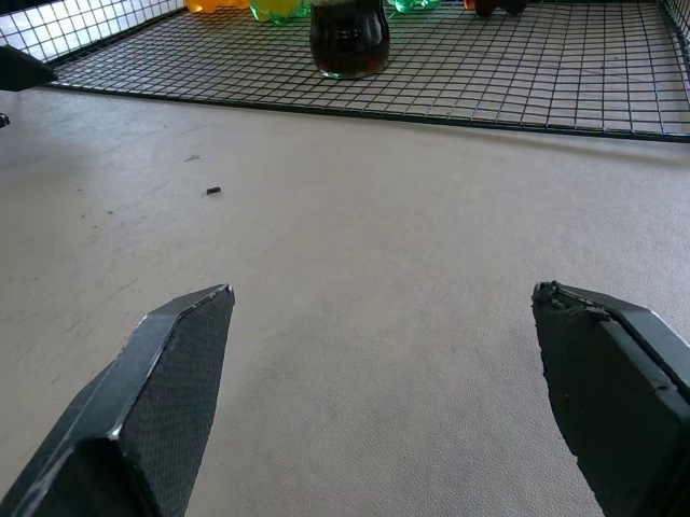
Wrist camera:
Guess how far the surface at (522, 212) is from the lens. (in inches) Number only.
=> 6.8
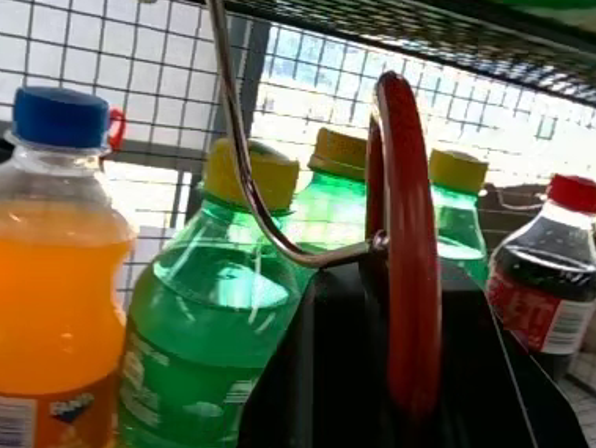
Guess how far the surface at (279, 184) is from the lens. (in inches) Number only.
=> 8.2
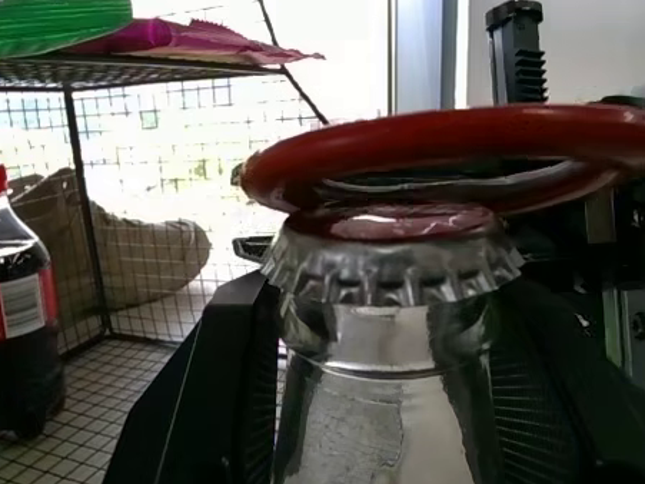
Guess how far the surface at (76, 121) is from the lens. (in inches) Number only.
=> 17.8
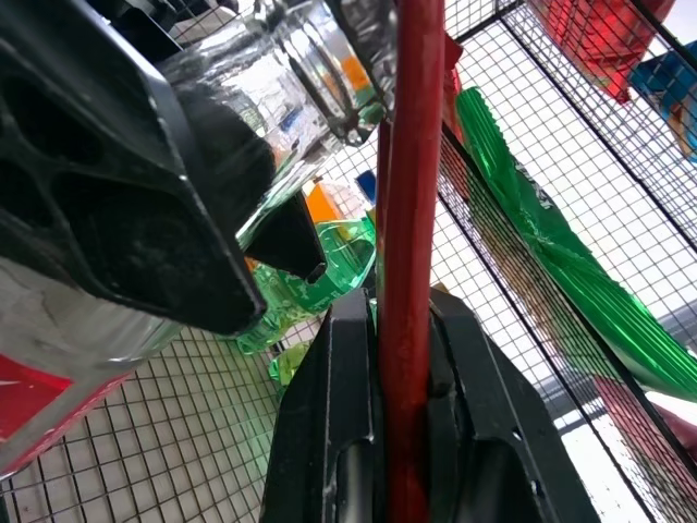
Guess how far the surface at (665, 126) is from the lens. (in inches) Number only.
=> 12.7
